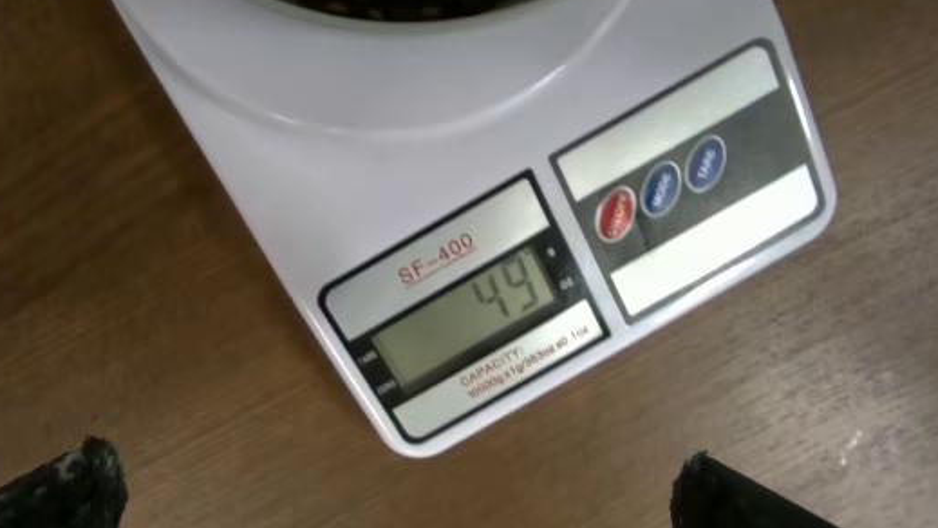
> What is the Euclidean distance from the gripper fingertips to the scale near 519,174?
9.4 centimeters.
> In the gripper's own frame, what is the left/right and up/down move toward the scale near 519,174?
3.1 centimeters right / 2.7 centimeters up.
